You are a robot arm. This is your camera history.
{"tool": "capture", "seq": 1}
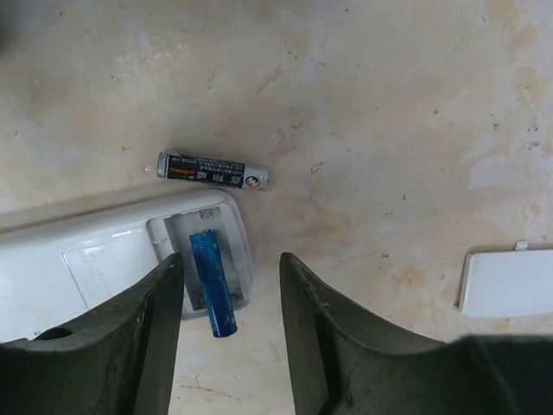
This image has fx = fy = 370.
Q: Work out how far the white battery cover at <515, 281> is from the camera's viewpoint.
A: The camera is separated from the white battery cover at <515, 281> by 181 mm.
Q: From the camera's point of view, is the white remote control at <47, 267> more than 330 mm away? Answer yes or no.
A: no
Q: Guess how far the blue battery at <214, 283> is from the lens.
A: The depth of the blue battery at <214, 283> is 145 mm.
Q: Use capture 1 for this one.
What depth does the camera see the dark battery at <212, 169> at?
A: The dark battery at <212, 169> is at a depth of 138 mm.
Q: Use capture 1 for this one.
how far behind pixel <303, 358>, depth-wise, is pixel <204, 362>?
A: Along the optical axis, pixel <204, 362> is offset behind pixel <303, 358> by 90 mm.
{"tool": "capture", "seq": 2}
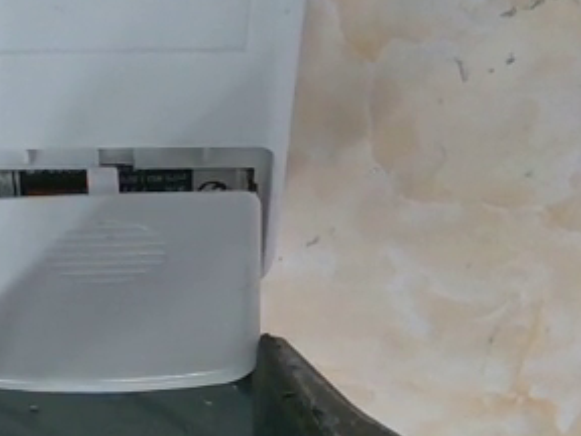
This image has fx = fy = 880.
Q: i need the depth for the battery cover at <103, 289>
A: The battery cover at <103, 289> lies at roughly 134 mm from the camera.
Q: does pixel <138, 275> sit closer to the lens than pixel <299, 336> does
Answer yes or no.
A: yes
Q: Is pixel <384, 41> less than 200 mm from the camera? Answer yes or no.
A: yes
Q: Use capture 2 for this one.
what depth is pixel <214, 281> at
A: From where the picture was taken, pixel <214, 281> is about 136 mm away.
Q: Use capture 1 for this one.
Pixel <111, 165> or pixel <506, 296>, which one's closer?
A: Between pixel <111, 165> and pixel <506, 296>, the nearer to the camera turns out to be pixel <111, 165>.
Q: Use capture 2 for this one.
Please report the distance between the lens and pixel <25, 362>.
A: The camera sees pixel <25, 362> at a depth of 135 mm.
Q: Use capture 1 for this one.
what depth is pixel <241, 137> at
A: The range from the camera to pixel <241, 137> is 143 mm.
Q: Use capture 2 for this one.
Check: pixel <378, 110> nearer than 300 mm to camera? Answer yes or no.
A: yes
